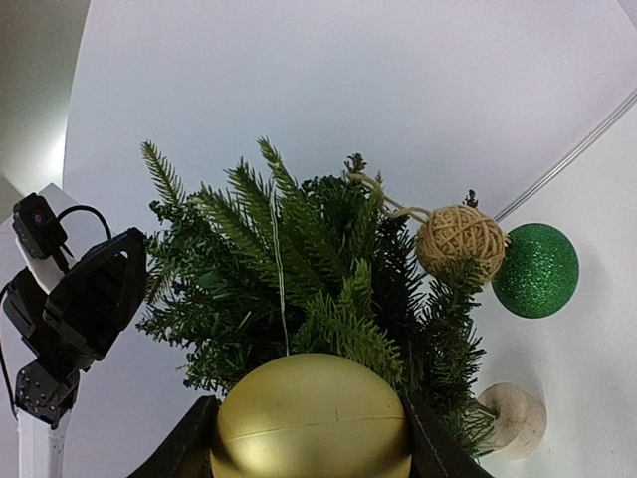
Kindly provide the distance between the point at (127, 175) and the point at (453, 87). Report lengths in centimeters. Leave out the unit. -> 75.8
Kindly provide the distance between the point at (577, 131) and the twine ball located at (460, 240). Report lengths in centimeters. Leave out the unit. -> 46.8
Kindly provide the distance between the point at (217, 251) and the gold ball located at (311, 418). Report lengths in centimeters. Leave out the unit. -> 16.6
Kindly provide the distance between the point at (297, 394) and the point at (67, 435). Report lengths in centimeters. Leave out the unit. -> 84.3
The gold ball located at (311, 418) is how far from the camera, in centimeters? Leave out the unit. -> 6.9
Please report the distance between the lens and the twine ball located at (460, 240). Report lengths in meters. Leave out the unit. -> 0.184
